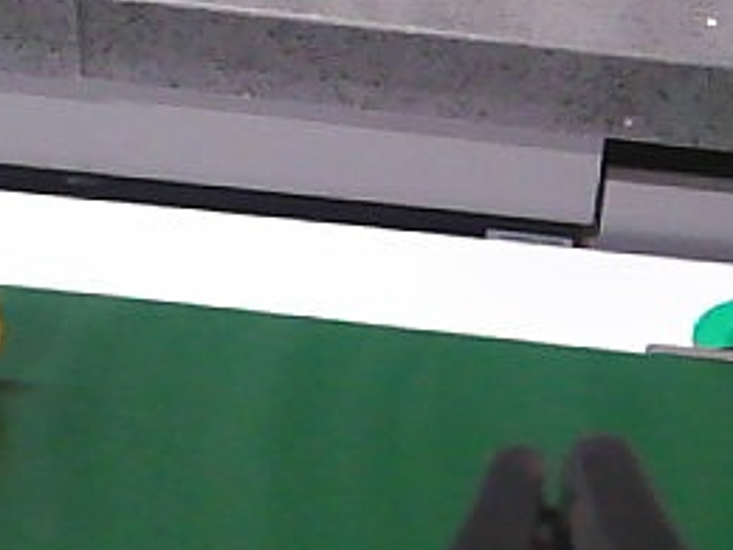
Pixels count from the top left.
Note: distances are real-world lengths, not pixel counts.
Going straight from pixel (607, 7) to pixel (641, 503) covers 0.534 m.
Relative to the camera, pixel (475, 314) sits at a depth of 0.555 m.
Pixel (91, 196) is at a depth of 0.640 m.
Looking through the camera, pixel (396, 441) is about 0.373 m away.
